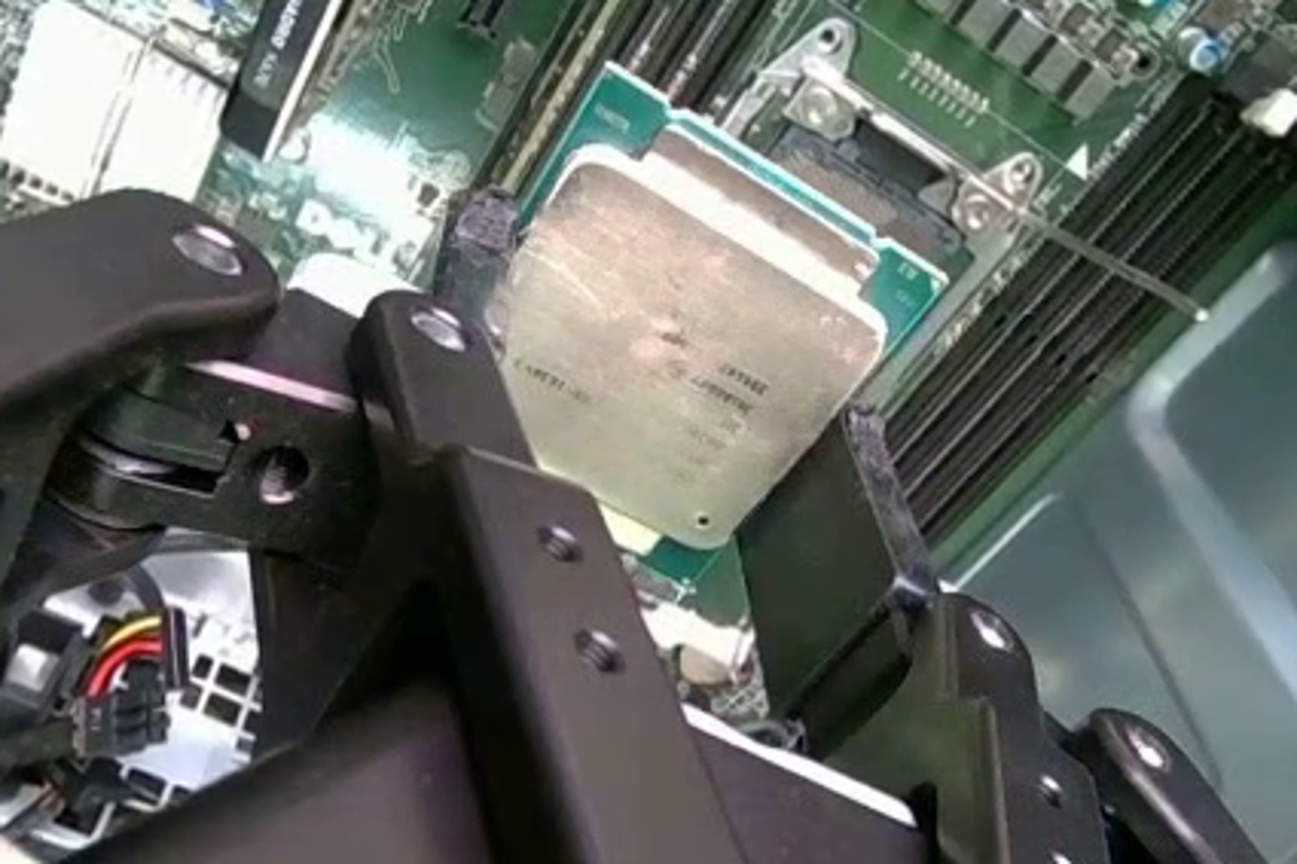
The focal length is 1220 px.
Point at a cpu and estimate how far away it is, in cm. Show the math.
Location: (679, 349)
Endpoints: (529, 229), (826, 422)
Size in the image = √((826 − 529)² + (422 − 229)²) = 354 px
True size ≈ 4.3 cm
Distance from the camera = focal length × true size / size in the image = 1220 × 4.3 / 354 = 14.8 cm
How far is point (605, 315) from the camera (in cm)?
14.0
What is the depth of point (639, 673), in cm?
8.4
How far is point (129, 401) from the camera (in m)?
0.099
